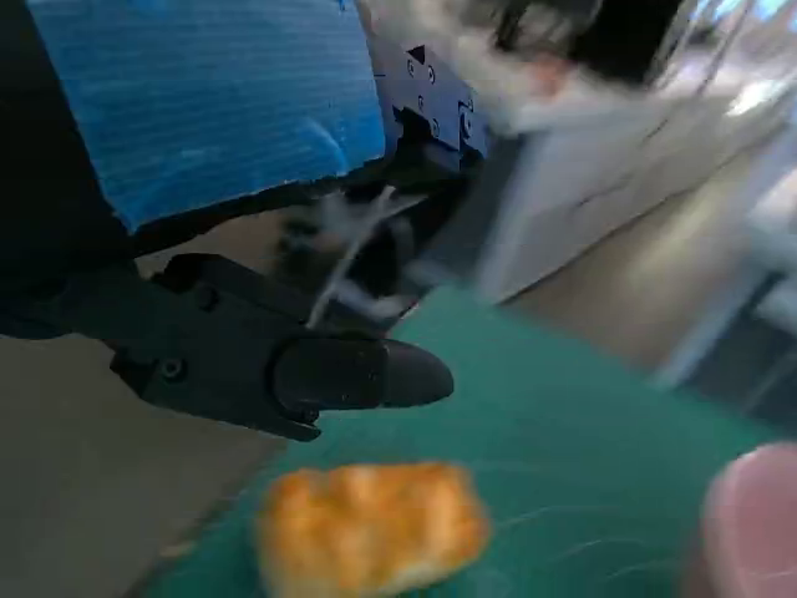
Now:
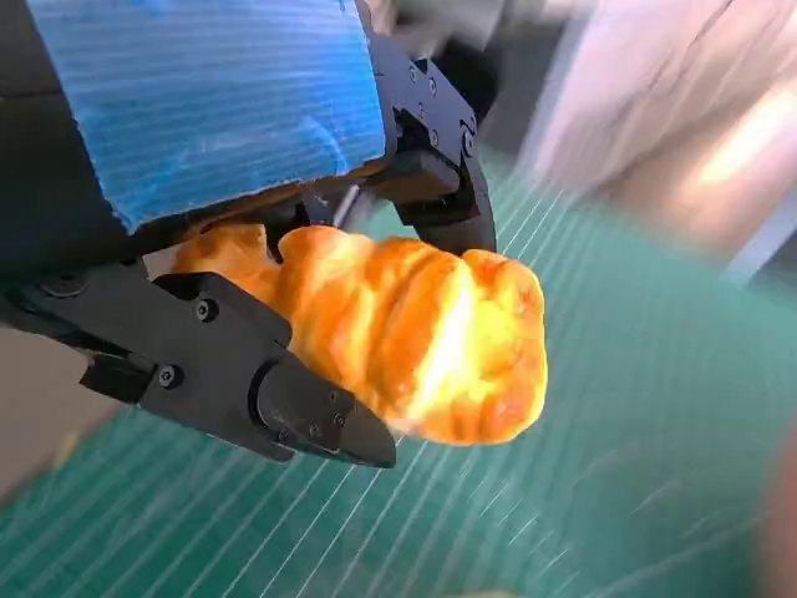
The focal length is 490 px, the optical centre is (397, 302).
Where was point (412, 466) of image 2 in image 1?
hidden
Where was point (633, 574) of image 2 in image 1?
out of view
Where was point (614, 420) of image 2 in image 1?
[574, 509]
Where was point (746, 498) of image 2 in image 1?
[673, 572]
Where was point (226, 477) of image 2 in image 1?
hidden
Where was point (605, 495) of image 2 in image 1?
[569, 571]
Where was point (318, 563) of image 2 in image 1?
out of view
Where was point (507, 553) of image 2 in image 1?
out of view
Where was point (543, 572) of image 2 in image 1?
out of view
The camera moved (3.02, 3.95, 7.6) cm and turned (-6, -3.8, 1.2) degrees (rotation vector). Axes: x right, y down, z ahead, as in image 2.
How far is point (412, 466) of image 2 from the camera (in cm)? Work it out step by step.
In image 1: hidden, so can't triangulate
Depth by eye ≈ 20.3 cm
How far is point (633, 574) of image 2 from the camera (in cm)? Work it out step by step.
In image 1: out of view, so can't triangulate
Depth by eye ≈ 18.7 cm
